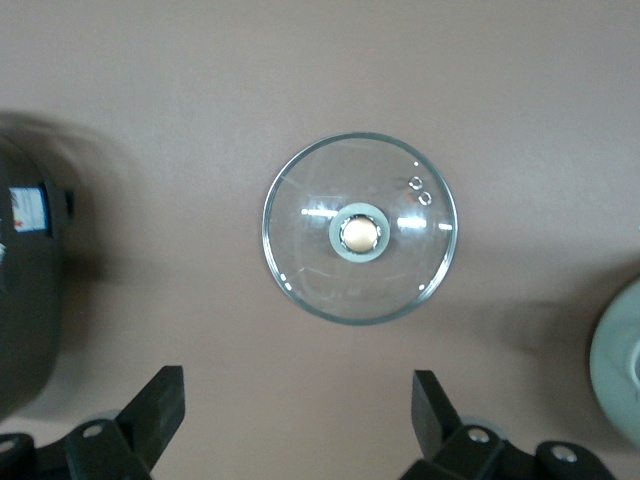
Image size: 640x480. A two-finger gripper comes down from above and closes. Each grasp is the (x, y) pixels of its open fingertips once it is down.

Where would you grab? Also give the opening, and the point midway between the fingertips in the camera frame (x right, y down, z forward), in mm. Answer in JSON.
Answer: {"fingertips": [[324, 245], [394, 217]], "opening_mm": 90, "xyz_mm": [43, -16, 469]}

